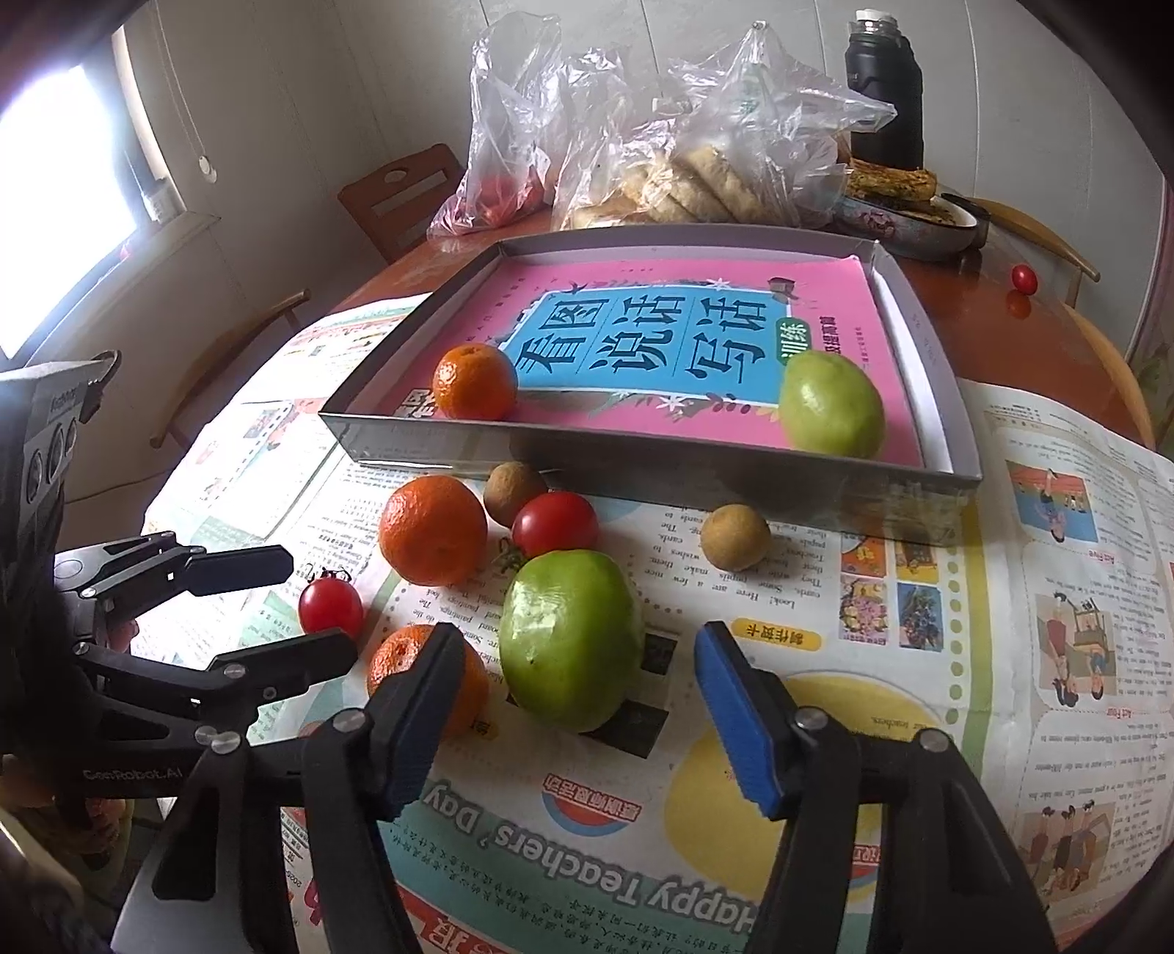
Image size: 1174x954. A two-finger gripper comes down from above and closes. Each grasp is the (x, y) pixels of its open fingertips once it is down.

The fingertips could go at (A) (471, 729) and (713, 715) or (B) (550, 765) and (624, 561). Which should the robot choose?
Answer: B

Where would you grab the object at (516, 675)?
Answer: [[489, 656], [682, 652]]

